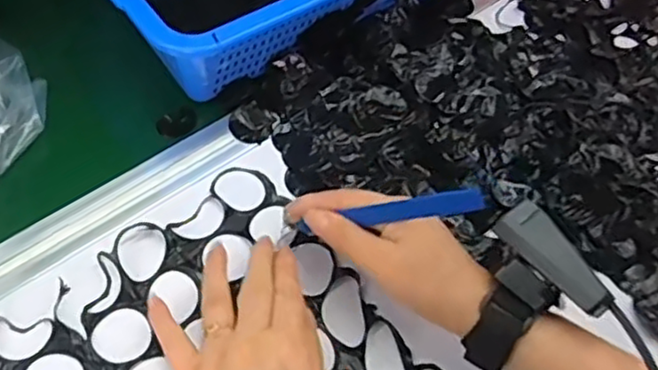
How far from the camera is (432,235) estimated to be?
1.405 ft

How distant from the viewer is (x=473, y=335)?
0.429 m

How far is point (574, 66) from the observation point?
0.620 metres

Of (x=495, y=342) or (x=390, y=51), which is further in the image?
(x=390, y=51)

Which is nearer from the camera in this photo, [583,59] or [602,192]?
[602,192]

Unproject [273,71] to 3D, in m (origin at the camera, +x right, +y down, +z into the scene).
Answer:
(-0.049, -0.098, 0.567)

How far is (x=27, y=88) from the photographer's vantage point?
0.516m

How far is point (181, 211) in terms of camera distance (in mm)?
492

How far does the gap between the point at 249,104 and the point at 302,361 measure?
0.233 metres

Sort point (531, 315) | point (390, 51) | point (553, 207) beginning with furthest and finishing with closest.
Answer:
point (390, 51) → point (553, 207) → point (531, 315)

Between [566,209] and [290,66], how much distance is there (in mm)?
236

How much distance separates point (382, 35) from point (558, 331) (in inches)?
11.77

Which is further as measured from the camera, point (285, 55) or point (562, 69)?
point (562, 69)

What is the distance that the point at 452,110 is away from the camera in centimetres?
57.3

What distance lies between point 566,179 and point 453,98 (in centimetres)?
10.6

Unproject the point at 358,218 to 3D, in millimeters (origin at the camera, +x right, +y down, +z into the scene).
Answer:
(16, 20, 440)

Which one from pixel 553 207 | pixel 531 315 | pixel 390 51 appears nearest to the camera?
pixel 531 315

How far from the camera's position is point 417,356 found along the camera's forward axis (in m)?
0.473

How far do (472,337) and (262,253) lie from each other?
0.452ft

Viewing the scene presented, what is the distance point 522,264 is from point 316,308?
14.2cm

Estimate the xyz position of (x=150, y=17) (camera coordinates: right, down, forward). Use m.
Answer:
(-0.127, -0.119, 0.450)

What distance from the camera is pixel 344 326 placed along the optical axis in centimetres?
47.2

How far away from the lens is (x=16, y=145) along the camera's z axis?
0.494 m
